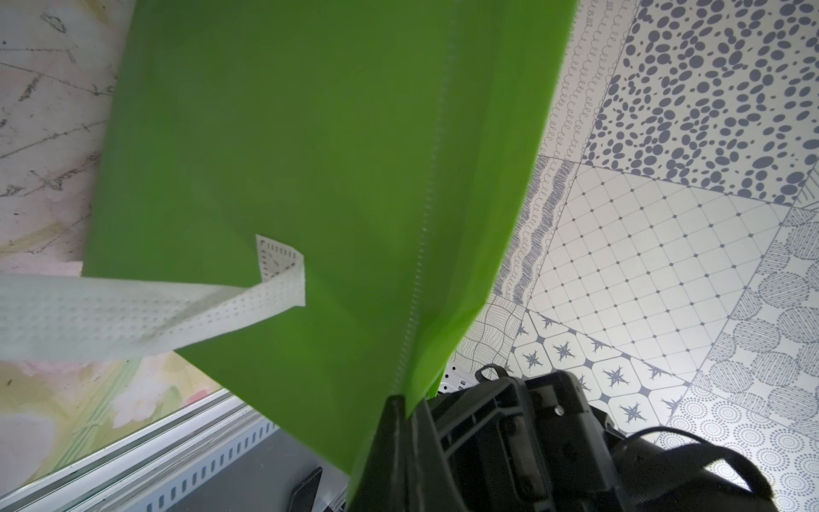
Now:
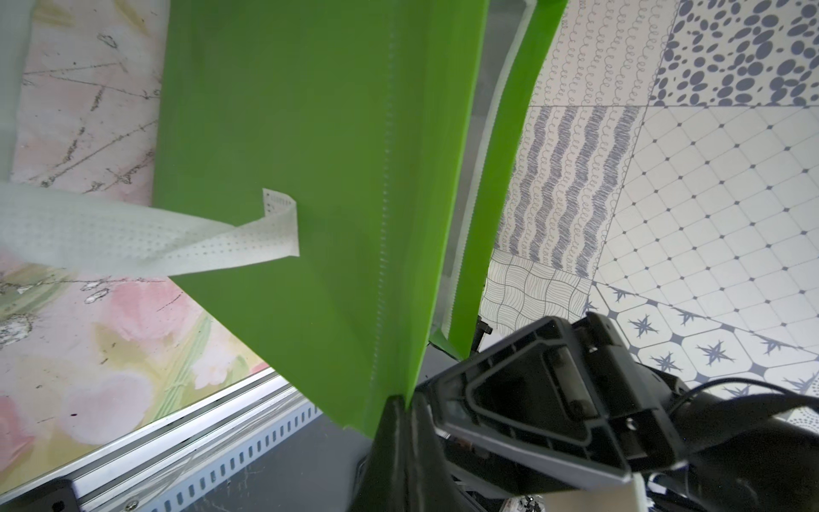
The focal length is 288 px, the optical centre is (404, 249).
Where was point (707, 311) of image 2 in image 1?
[612, 341]
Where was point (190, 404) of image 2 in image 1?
[105, 446]
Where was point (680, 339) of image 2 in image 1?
[591, 364]
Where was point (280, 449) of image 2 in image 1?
[208, 486]
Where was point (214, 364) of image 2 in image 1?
[141, 397]
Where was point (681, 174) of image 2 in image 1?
[601, 225]
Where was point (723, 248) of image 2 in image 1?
[627, 290]
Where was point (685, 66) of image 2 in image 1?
[610, 136]
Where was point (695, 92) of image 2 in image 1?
[615, 159]
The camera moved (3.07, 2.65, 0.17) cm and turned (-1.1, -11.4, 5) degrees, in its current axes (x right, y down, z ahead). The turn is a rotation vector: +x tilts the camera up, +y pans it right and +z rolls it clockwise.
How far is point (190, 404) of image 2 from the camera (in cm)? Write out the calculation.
Match in image 1: (105, 446)
Lens distortion: small, but non-square pixels can throw off triangulation
Estimated depth ≈ 31.5 cm
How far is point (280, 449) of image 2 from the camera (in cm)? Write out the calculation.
Match in image 1: (208, 486)
Lens distortion: small, but non-square pixels can throw off triangulation
Estimated depth ≈ 42.5 cm
